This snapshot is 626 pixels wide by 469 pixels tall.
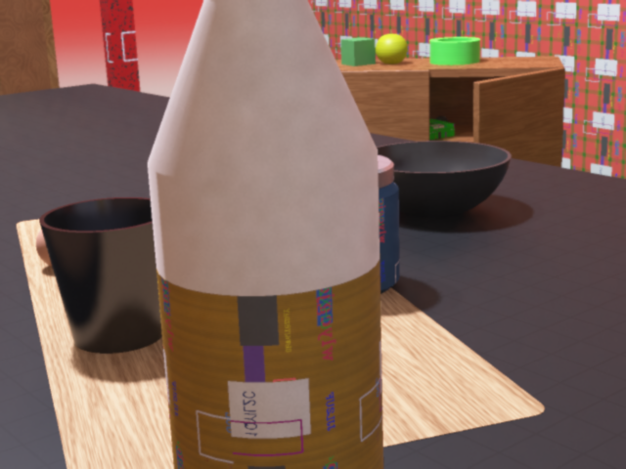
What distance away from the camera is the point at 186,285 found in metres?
0.310

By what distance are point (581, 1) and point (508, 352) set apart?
3111mm

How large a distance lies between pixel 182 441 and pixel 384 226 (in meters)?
0.399

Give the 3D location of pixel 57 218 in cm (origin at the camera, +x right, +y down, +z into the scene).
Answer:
(-17.2, -1.1, 66.4)

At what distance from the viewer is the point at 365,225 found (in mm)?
314

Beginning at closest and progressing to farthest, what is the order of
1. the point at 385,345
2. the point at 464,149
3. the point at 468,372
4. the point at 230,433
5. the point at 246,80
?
the point at 246,80, the point at 230,433, the point at 468,372, the point at 385,345, the point at 464,149

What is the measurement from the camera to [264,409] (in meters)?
0.313

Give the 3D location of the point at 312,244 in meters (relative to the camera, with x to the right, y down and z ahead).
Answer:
(0.000, 0.003, 0.301)

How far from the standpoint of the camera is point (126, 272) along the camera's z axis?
24.54 inches

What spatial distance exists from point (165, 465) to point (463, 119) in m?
1.846

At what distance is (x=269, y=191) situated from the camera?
0.960 ft

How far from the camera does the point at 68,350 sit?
0.652 m

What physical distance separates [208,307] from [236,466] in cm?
5.5

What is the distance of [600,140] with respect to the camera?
3537 millimetres

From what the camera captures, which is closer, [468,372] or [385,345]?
[468,372]

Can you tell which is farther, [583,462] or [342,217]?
[583,462]

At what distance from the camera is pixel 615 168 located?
11.497 ft
